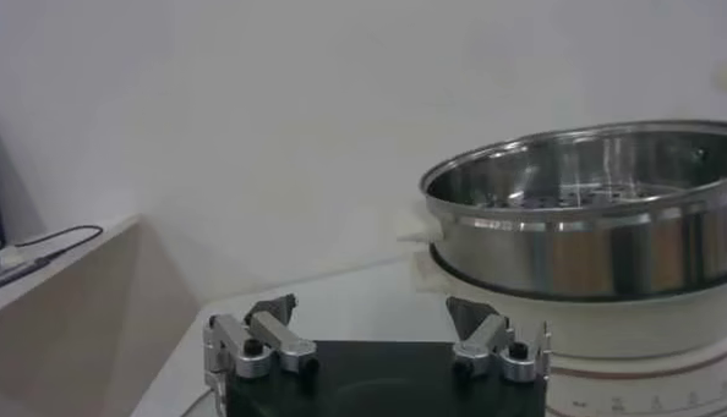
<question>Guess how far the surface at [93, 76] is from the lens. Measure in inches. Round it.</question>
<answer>27 in</answer>
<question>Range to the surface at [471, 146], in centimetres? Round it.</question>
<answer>71 cm</answer>
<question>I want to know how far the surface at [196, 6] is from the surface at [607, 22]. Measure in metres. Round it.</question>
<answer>0.67 m</answer>
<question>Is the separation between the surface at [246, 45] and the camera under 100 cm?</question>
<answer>Yes</answer>
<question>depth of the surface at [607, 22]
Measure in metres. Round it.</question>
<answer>0.65 m</answer>
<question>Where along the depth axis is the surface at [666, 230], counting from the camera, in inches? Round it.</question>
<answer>11 in</answer>
